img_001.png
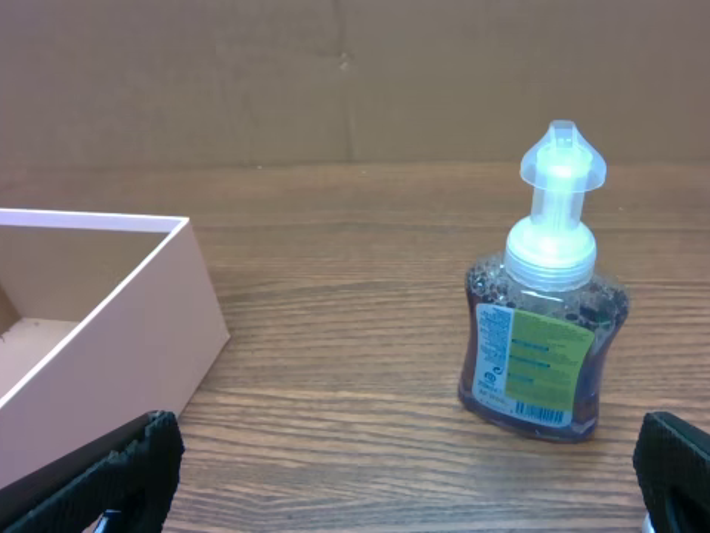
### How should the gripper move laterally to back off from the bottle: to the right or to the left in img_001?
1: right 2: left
2

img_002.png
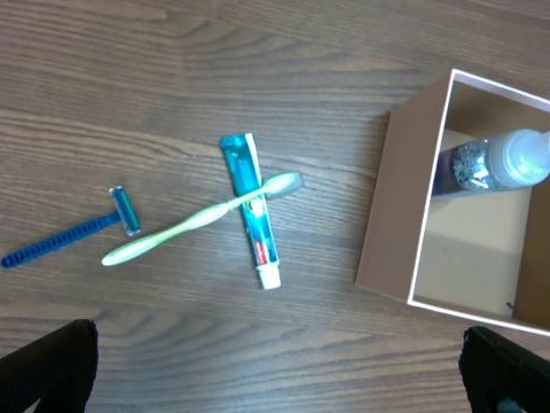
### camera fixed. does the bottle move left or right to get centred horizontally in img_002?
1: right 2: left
2

